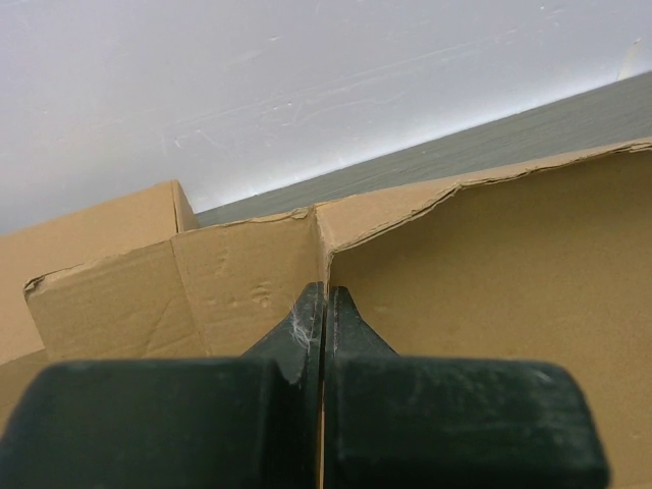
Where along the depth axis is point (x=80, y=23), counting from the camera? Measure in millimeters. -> approximately 356 mm
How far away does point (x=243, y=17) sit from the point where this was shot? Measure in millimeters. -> approximately 391 mm
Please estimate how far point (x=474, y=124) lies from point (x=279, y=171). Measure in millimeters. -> approximately 264 mm
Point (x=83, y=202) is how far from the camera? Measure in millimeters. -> approximately 447 mm
